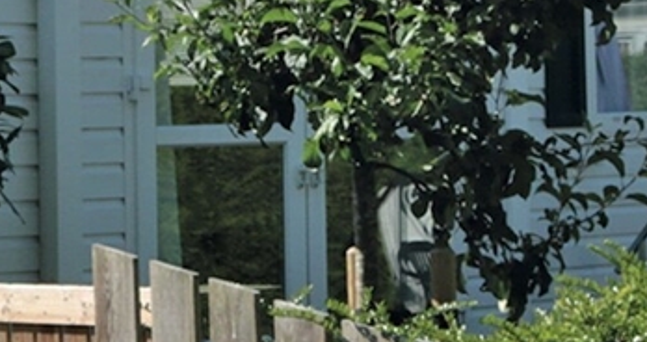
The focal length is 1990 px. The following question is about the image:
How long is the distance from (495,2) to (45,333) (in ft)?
5.37

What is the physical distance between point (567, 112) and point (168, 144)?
2201 millimetres

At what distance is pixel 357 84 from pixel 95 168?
3416 millimetres

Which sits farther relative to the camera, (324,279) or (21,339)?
(324,279)

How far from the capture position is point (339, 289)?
9388mm

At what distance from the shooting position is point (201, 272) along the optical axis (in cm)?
909

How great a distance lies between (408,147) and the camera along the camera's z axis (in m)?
8.02

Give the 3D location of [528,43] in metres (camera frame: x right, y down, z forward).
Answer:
(0.60, -0.37, 5.82)

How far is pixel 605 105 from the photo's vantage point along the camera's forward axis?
10300 mm

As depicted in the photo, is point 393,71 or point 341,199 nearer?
point 393,71

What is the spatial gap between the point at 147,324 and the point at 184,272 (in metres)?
0.28

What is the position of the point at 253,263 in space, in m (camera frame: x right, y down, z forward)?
(-0.32, 0.42, 9.18)

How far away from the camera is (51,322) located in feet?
19.3

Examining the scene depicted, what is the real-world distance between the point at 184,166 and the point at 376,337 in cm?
414

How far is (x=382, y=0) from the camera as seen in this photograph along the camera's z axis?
550 centimetres

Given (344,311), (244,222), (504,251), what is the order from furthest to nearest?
(244,222) > (504,251) > (344,311)

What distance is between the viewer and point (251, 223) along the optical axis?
9183 mm

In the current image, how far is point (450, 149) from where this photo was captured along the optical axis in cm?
564

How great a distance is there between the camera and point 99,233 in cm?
871

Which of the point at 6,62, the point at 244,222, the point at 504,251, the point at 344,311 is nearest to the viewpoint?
the point at 344,311

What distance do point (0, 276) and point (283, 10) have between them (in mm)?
3272

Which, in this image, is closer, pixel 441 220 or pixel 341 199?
pixel 441 220

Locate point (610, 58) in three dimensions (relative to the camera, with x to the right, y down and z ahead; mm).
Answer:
(1507, -591, 10373)
